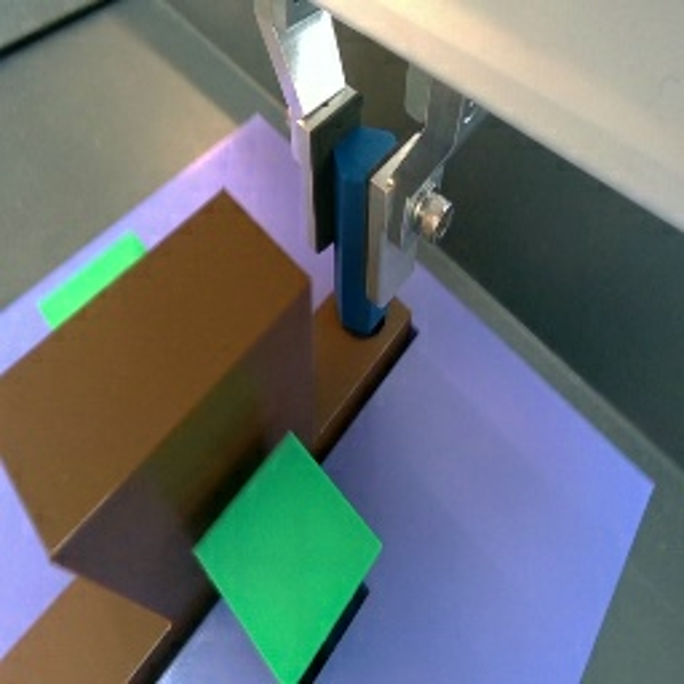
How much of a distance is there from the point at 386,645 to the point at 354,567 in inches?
2.23

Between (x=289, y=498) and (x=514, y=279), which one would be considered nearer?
(x=289, y=498)

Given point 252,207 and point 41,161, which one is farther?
point 41,161

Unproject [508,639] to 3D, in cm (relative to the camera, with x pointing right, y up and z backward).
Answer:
(5.7, -7.3, -13.5)

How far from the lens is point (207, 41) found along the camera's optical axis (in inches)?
13.72

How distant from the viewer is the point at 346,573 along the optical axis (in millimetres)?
90

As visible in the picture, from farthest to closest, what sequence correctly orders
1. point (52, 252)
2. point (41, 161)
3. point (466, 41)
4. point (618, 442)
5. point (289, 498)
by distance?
point (41, 161), point (52, 252), point (618, 442), point (289, 498), point (466, 41)

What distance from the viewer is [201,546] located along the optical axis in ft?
0.29

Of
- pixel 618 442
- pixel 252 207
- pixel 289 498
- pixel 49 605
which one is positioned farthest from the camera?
pixel 618 442

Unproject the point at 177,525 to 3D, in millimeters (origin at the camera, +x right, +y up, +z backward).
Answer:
(-34, -30, -90)

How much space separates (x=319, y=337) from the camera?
6.46 inches

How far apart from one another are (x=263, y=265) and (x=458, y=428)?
0.10 metres

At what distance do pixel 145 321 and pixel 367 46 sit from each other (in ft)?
0.74

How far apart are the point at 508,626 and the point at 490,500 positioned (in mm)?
31

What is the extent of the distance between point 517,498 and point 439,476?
0.03 meters

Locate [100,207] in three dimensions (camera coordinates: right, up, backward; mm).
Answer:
(-153, 66, -270)

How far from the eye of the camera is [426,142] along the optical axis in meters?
0.11

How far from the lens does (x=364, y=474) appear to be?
154 millimetres

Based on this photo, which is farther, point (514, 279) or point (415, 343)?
point (514, 279)

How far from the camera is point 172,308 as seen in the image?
83 mm

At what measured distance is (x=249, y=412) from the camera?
9.2 cm

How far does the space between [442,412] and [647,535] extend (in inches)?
5.15

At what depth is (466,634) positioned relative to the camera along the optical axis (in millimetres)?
135
